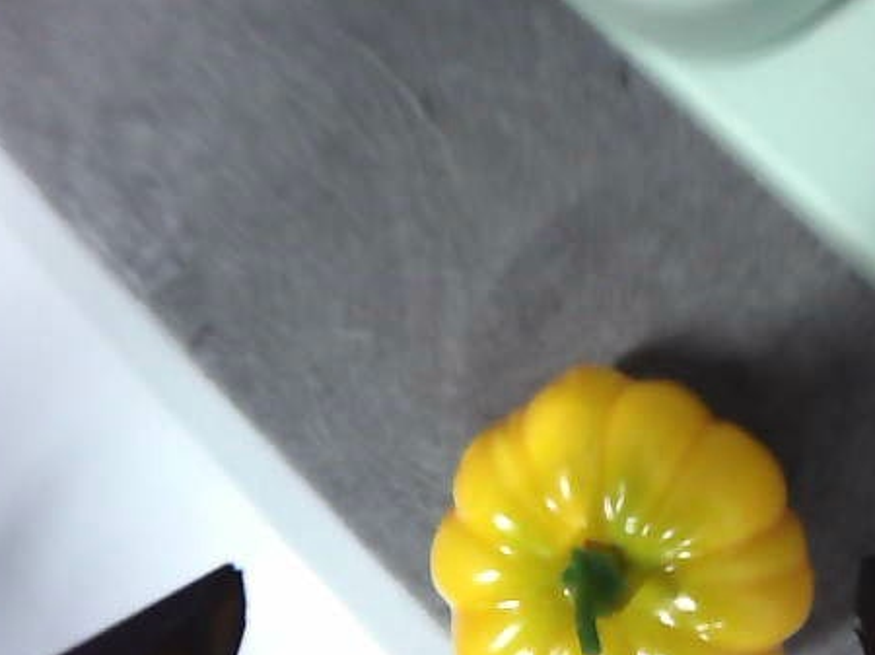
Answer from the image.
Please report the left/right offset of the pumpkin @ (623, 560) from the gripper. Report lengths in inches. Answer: 0.5in to the right.
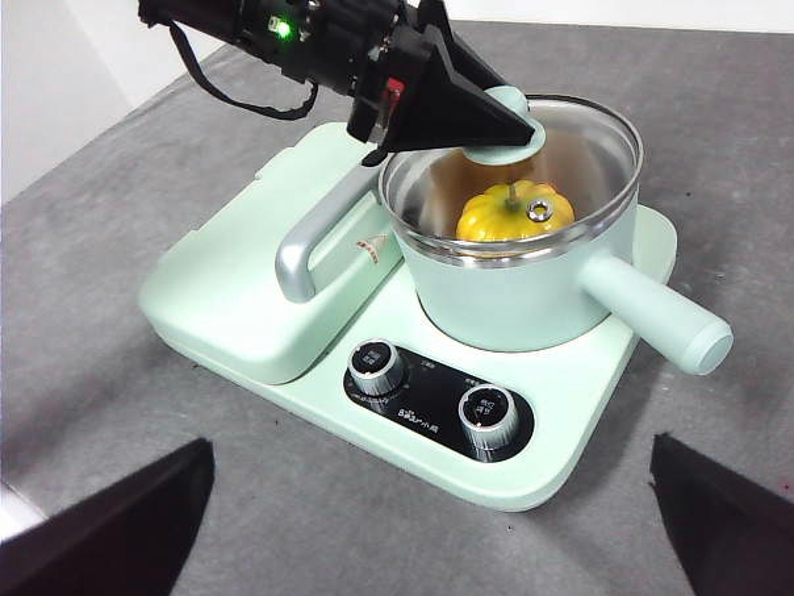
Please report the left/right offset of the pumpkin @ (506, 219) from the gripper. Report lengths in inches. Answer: 1.9in to the right.
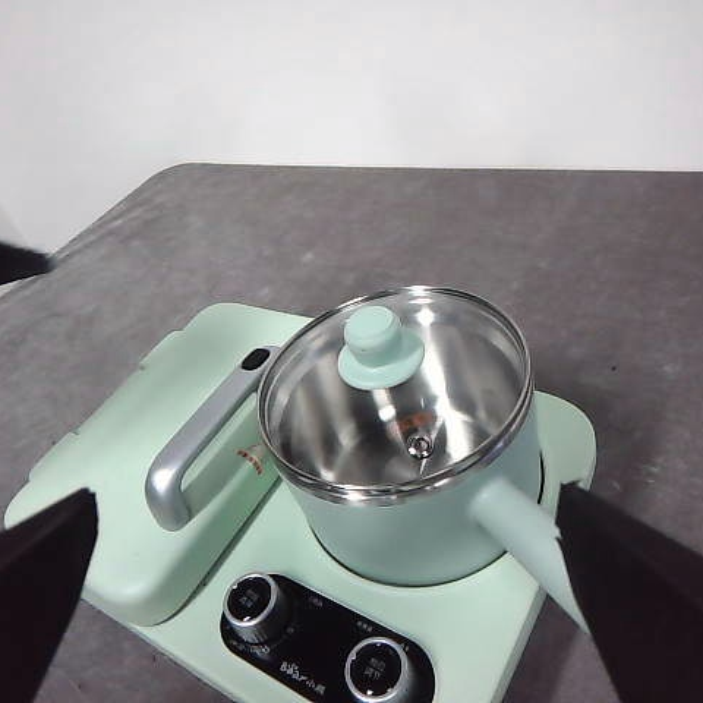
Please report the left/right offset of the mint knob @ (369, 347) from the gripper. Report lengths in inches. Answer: 0.9in to the right.
